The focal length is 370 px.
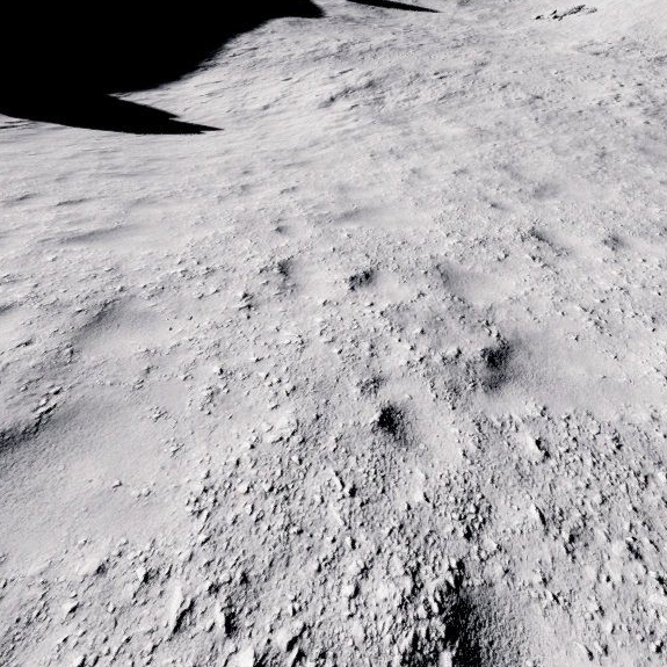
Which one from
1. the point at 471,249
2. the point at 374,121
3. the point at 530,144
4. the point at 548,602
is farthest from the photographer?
the point at 374,121

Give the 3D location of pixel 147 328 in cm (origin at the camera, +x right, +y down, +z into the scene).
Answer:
(-189, -4, 373)

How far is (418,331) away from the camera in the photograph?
3.92 m

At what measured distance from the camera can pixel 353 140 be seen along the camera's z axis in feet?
39.3

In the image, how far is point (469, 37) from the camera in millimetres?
30884

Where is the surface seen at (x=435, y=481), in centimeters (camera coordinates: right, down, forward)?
(69, 100, 250)

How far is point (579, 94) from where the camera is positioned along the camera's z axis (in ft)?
51.4

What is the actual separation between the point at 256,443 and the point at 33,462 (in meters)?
1.47

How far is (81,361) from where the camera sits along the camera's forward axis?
10.7 ft

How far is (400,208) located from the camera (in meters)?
7.15

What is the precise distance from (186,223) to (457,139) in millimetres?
9125

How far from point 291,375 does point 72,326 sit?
7.55 ft

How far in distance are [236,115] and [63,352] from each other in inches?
654

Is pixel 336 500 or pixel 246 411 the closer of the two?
pixel 336 500

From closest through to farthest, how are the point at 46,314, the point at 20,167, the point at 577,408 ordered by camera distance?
the point at 577,408
the point at 46,314
the point at 20,167

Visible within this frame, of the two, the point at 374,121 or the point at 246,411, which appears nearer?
the point at 246,411

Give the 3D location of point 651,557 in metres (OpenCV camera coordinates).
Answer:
(1.87, 1.32, 2.21)

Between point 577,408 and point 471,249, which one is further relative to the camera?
point 471,249

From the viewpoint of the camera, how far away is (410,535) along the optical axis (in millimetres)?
2206

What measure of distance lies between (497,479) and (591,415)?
1189 millimetres

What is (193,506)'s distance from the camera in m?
2.28

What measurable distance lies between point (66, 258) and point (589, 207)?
8678 millimetres

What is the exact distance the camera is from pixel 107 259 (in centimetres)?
491
